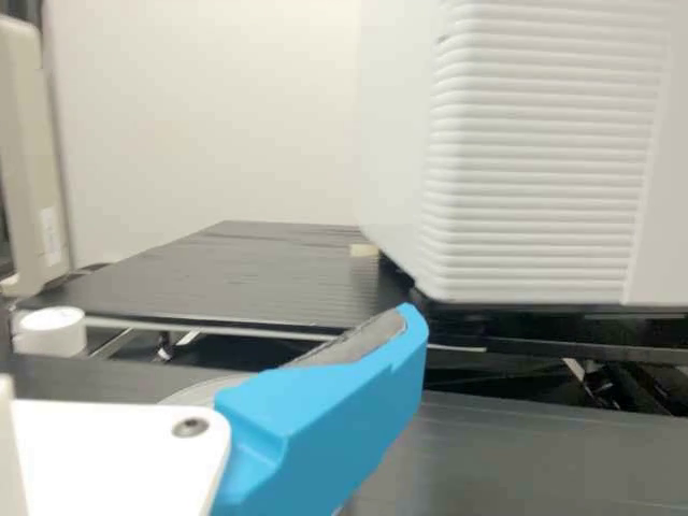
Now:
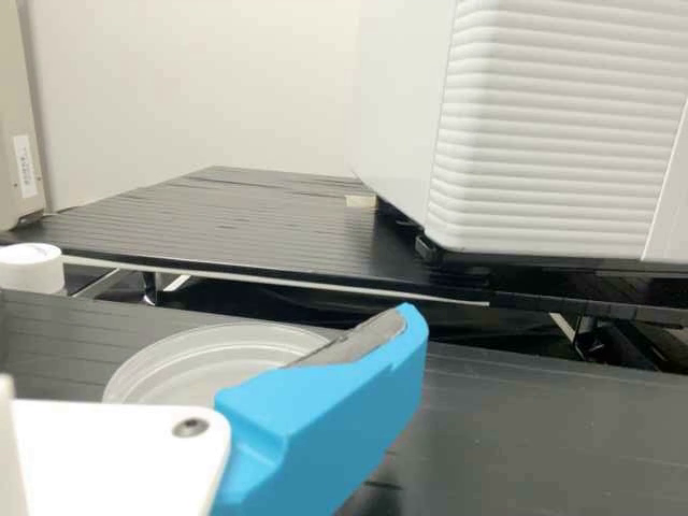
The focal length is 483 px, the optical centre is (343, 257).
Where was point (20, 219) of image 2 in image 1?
[46, 285]
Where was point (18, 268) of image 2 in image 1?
[42, 332]
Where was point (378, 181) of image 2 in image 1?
[377, 229]
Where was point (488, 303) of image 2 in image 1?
[485, 349]
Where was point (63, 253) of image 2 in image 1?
[83, 315]
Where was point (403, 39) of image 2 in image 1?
[392, 106]
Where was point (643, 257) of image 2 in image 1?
[625, 301]
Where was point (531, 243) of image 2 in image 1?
[516, 292]
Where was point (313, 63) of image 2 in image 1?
[316, 122]
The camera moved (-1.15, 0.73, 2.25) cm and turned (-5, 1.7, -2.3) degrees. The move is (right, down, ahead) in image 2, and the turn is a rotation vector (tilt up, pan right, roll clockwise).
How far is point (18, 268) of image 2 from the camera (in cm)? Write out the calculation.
Match in image 1: (42, 332)
Lens distortion: small
Corrected for the turn = (42, 332) rotated by (5, -1.7, 2.3) degrees = (22, 278)
Shift in y = 278 - 268 = 10 px
Pixels from centre = 278 - 257 = 21 px
Depth = (focal length * move down - pixels from centre * move ahead) / shift = (483 * 0.73 - 21 * 2.25) / 10 = (352.59 - 47.25) / 10 = 305.34 / 10 = 30.5 cm
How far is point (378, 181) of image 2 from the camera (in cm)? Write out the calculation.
Match in image 1: (377, 229)
Lens distortion: small
Corrected for the turn = (377, 229) rotated by (5, -1.7, 2.3) degrees = (365, 188)
Shift in x = 365 - 378 = -13 px
Pixels from centre = 365 - 343 = 22 px
Depth = (focal length * move right - pixels from centre * move ahead) / shift = (483 * (-1.15) - 22 * 2.25) / (-13) = (-555.45 - 49.5) / (-13) = -604.95 / (-13) = 46.5 cm
